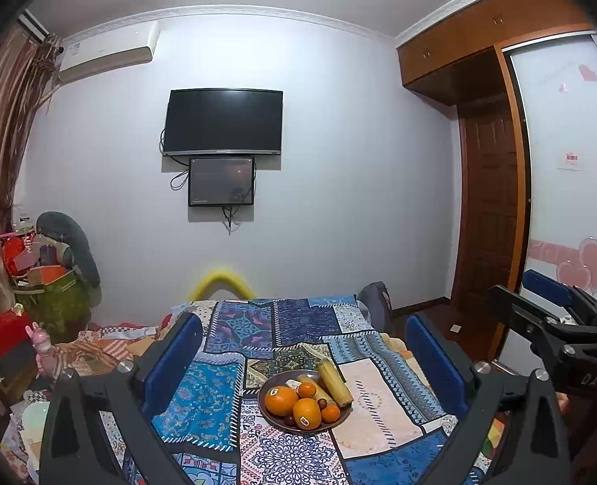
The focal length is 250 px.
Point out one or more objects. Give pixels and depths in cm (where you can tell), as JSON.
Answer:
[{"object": "patchwork cloth", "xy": [208, 390], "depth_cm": 44.1}, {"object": "green bag", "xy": [52, 298]}, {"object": "TV", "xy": [223, 122], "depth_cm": 128.8}]

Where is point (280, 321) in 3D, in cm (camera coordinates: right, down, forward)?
(-5.9, 25.9, 78.1)

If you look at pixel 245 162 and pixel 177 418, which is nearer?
pixel 177 418

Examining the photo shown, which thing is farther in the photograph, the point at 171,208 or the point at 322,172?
the point at 322,172

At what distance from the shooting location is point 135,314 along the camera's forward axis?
4.444 ft

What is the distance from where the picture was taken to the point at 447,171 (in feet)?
6.307

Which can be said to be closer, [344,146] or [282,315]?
[282,315]

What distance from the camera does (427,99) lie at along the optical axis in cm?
174.9

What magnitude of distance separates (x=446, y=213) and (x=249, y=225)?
1.747 m

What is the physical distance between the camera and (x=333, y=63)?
57.69 inches

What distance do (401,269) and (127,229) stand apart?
6.737 ft

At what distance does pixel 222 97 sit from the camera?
1257mm

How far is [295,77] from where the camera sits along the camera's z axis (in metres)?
1.417

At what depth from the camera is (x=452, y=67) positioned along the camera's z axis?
1151mm

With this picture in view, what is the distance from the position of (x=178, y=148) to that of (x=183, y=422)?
53.30 inches

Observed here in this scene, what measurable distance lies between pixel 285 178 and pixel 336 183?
0.356m

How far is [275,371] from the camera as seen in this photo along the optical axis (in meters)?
0.553

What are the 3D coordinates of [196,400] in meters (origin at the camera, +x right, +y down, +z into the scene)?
(-0.211, 0.322, 0.396)
